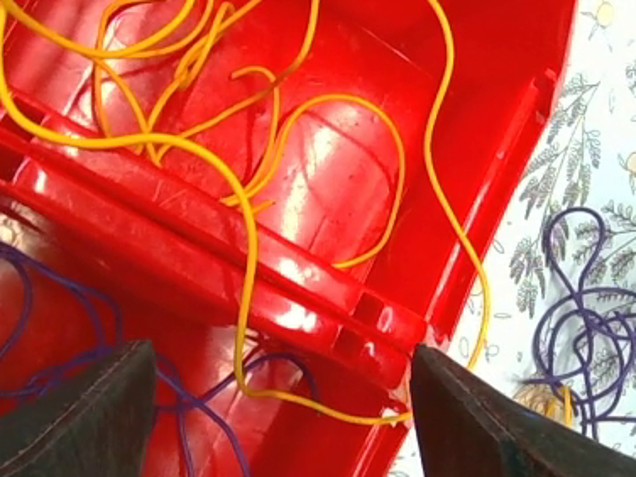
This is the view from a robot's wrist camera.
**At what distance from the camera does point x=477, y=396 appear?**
109 mm

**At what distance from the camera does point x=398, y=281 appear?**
230 mm

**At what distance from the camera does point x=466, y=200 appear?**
222 mm

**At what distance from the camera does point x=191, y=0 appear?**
221 mm

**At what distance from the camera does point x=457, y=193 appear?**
227 mm

